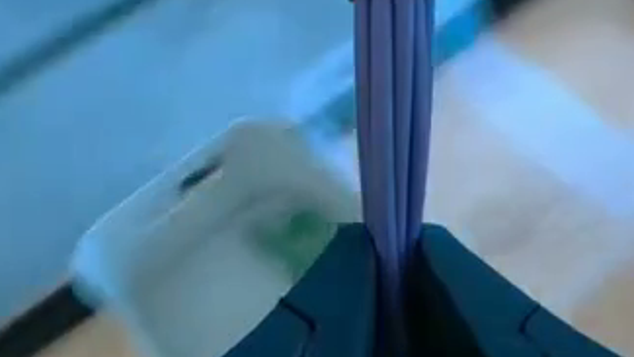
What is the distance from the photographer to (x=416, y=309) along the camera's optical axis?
0.091m

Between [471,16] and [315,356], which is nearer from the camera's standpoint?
[315,356]

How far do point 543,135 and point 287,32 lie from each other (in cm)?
132.3

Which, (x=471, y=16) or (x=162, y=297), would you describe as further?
(x=471, y=16)

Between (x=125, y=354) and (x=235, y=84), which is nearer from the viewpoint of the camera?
(x=125, y=354)

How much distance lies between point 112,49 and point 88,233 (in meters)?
1.502

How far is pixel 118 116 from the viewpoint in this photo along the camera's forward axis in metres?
1.591

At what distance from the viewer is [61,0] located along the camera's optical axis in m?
1.849

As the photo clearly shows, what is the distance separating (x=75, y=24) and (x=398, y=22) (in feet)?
6.152

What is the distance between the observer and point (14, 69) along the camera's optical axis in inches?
67.32

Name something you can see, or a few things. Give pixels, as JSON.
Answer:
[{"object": "strands", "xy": [385, 203]}]

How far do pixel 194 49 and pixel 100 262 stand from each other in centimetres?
141.5

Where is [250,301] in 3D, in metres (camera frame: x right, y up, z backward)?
(-0.040, -0.074, -0.391)

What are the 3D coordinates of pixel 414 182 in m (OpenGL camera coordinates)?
(0.015, 0.000, -0.099)

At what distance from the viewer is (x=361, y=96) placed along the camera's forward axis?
10.0cm

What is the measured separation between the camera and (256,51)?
166.1 centimetres

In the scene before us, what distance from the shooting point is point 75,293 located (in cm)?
39.7

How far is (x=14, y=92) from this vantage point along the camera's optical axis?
5.482 feet
